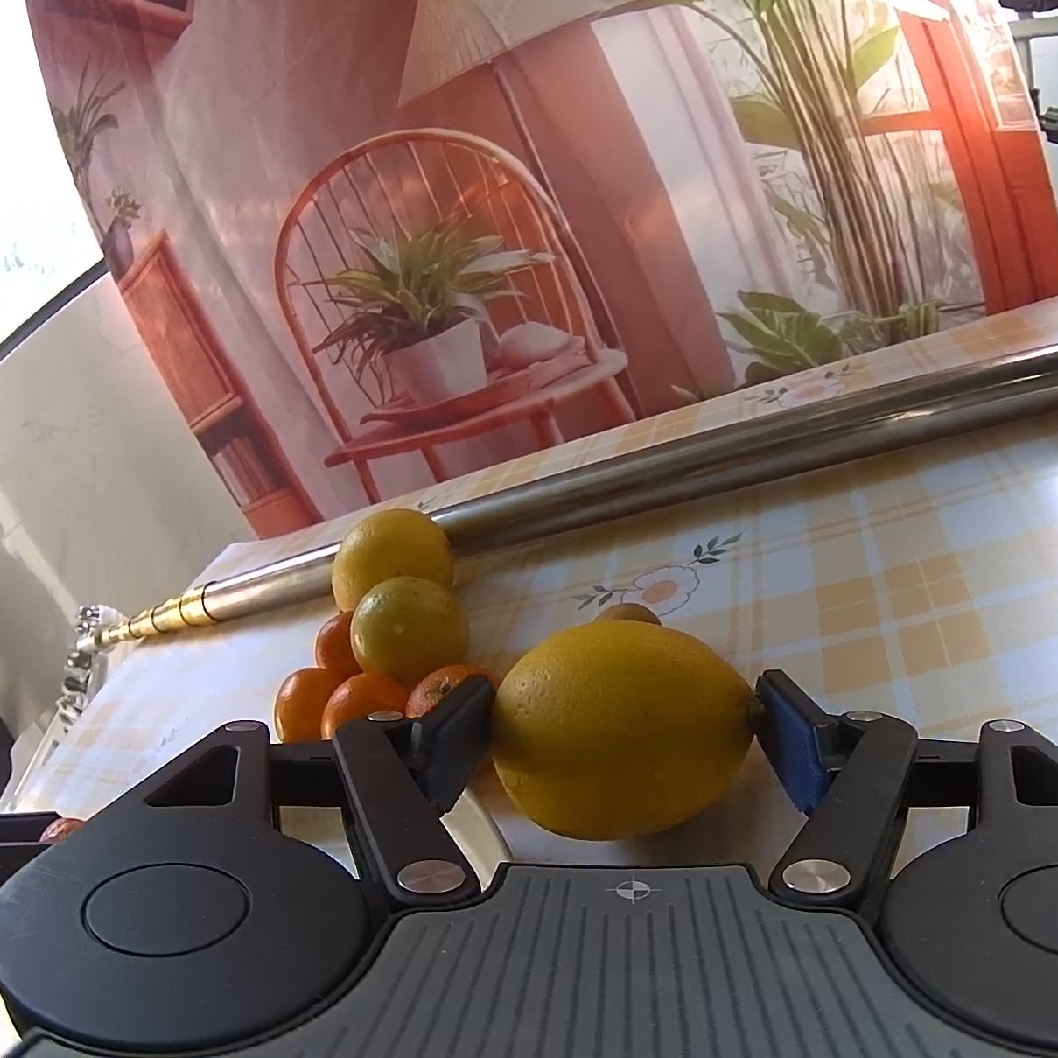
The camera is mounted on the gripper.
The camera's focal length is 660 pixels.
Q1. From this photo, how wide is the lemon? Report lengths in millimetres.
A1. 50 mm.

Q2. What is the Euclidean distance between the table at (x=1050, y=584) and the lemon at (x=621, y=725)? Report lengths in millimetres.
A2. 140 mm.

